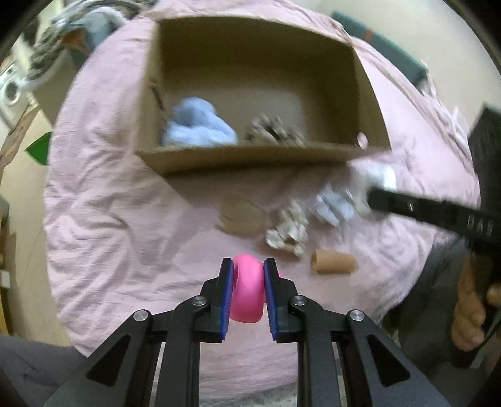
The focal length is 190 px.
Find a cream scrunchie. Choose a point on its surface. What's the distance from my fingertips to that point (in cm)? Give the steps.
Where the fingertips would meet: pixel (247, 263), depth ≈ 13.1 cm
Cream scrunchie: pixel (288, 231), depth ≈ 18.6 cm
Forward = object depth - fingertip depth = 18.6 - 13.1 = 5.5 cm
Right of the fingertips ≈ 4.0 cm
Down from the fingertips ≈ -1.6 cm
Straight-line distance = √(forward² + right² + down²) = √(5.5² + 4.0² + (-1.6)²) = 7.0 cm
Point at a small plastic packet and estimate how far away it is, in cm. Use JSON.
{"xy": [333, 206], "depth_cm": 21.8}
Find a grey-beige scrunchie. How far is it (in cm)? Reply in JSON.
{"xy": [276, 133], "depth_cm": 24.2}
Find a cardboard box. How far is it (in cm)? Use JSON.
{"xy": [259, 84], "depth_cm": 25.1}
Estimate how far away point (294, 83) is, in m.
0.266
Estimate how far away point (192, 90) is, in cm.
22.8
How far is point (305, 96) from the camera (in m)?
0.270
